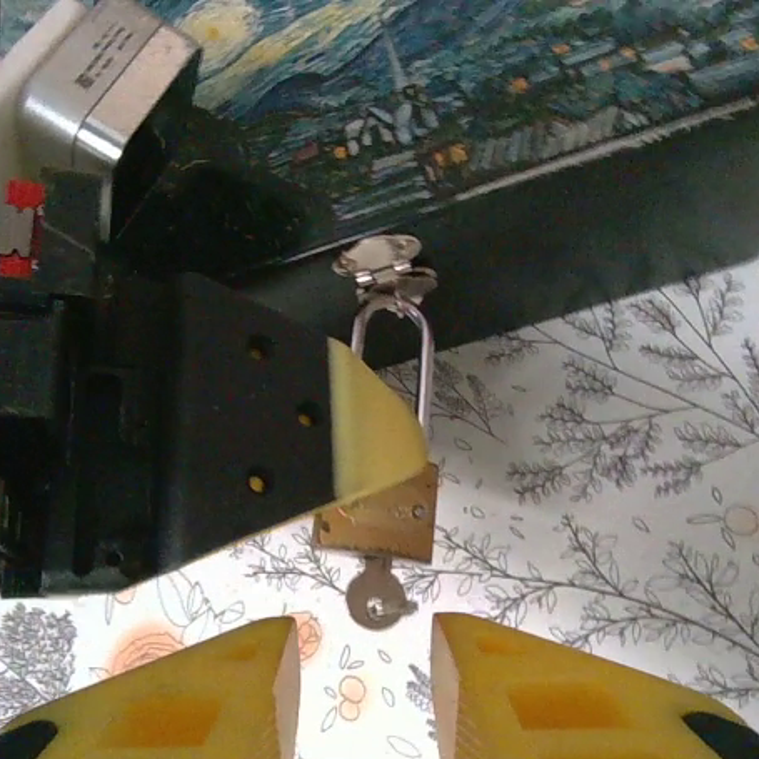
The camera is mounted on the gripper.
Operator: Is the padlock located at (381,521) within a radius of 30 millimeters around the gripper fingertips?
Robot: no
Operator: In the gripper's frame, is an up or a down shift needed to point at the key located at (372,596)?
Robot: It's down.
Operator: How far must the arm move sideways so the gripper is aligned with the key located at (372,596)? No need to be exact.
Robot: 3 millimeters right, more or less.
